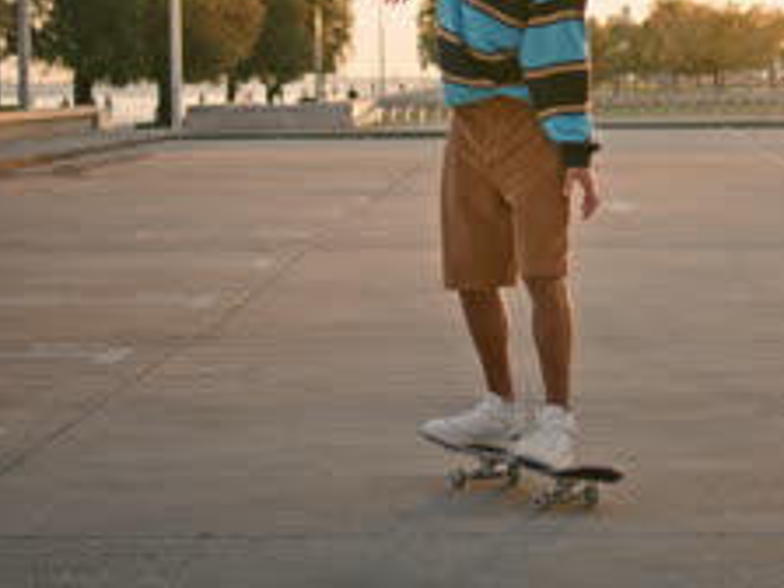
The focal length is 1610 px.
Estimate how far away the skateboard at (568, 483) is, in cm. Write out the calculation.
Endpoints: (512, 463), (622, 472)
Actual span ≈ 33.4 cm
Apparent span = √((622 - 512)² + (472 - 463)²) = 110 px
Depth = focal length · actual span / apparent span = 1610 · 33.4 / 110 = 488.9 cm
